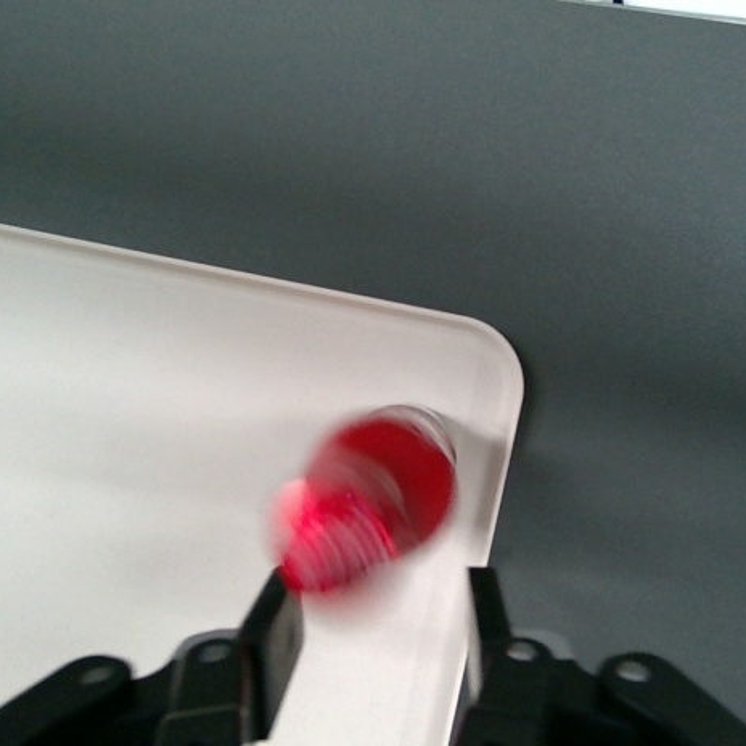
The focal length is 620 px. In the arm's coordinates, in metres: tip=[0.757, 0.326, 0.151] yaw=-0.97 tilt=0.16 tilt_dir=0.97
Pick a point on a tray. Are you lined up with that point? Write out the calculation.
Tray: pixel (102, 449)
Spot straight below the gripper: (415, 500)
Gap right in the image: about -0.162 m
Gap up in the image: about 0.027 m
Image right, in the arm's axes = (cos(yaw), sin(yaw)) = (cos(-0.97), sin(-0.97)) = (0.565, -0.825)
Image up, in the arm's axes = (-sin(yaw), cos(yaw)) = (0.825, 0.565)
Move = gap right * image right + gap up * image up = -0.162 * (0.565, -0.825) + 0.027 * (0.825, 0.565) = (-0.069, 0.149) m
Target = tip + move = (0.757, 0.326) + (-0.069, 0.149) = (0.688, 0.475) m
Length of the move = sqrt((-0.069)^2 + 0.149^2) = 0.164 m
Lined up (within 0.02 m)? 0.164 >= 0.02, so no
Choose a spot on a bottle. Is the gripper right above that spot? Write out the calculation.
Bottle: pixel (368, 505)
Spot straight below the gripper: (415, 500)
Gap right in the image: about 0.001 m
Gap up in the image: about 0.026 m
Image right, in the arm's axes = (cos(yaw), sin(yaw)) = (cos(-0.97), sin(-0.97)) = (0.565, -0.825)
Image up, in the arm's axes = (-sin(yaw), cos(yaw)) = (0.825, 0.565)
Move = gap right * image right + gap up * image up = 0.001 * (0.565, -0.825) + 0.026 * (0.825, 0.565) = (0.022, 0.014) m
Target = tip + move = (0.757, 0.326) + (0.022, 0.014) = (0.779, 0.340) m
Length of the move = sqrt(0.022^2 + 0.014^2) = 0.026 m
Lined up (within 0.02 m)? 0.026 >= 0.02, so no
